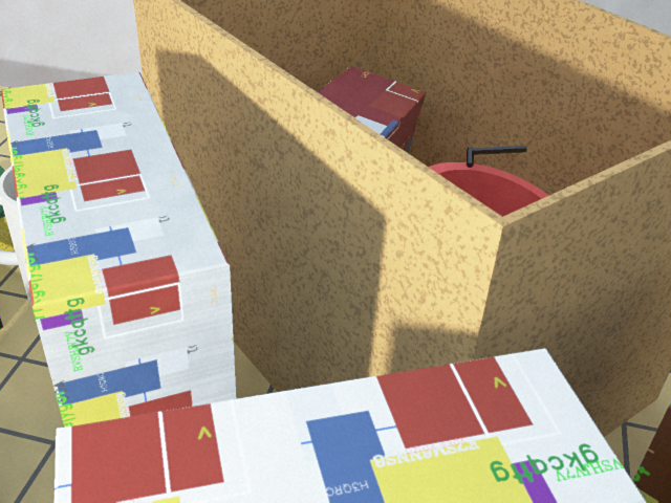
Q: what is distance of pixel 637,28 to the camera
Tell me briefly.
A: In camera coordinates, pixel 637,28 has a depth of 0.417 m.
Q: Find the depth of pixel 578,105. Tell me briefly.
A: From the viewpoint of this photo, pixel 578,105 is 0.466 m away.
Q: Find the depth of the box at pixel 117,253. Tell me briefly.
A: The box at pixel 117,253 is at a depth of 0.261 m.
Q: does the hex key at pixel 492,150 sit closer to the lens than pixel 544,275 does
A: no
